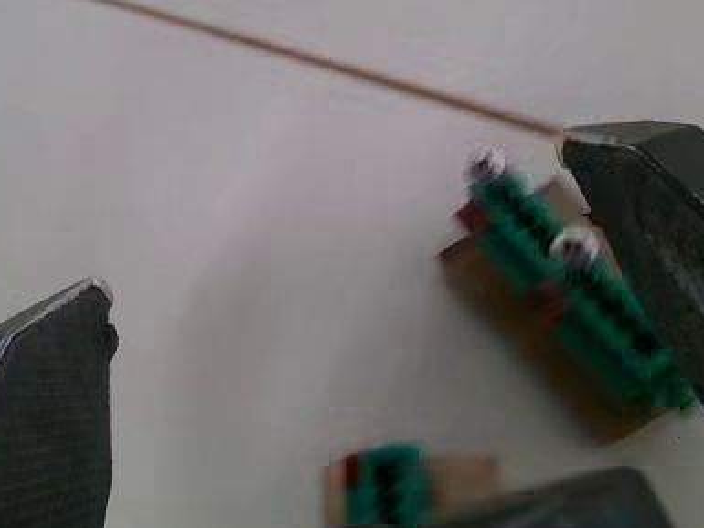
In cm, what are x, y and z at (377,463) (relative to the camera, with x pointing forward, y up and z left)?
(10.8, -2.9, -0.3)

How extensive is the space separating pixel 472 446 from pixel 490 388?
1.0cm

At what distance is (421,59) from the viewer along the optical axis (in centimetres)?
16.3

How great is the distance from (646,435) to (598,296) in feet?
0.08

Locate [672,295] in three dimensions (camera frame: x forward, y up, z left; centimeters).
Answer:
(8.3, -0.3, -3.5)

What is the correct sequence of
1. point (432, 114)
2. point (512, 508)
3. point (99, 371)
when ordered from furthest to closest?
1. point (432, 114)
2. point (99, 371)
3. point (512, 508)

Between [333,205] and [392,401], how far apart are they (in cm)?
4.2

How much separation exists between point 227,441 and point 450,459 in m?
0.04

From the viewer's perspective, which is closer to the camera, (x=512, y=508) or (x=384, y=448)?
(x=512, y=508)

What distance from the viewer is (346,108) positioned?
0.518 ft

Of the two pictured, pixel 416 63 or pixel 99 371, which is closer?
pixel 99 371

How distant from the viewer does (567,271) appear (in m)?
0.11

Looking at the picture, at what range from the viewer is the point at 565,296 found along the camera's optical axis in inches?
4.50

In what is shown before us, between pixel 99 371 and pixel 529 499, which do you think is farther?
pixel 99 371

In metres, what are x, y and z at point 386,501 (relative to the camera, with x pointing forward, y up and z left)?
(0.105, -0.033, -0.005)

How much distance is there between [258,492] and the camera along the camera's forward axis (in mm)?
118

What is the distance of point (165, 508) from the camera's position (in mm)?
117

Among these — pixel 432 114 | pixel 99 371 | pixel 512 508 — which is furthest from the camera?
pixel 432 114

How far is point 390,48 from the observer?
0.544 ft

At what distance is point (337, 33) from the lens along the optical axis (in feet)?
0.56

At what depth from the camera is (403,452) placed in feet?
0.36

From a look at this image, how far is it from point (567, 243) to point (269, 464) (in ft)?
0.19

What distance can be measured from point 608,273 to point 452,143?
0.159ft
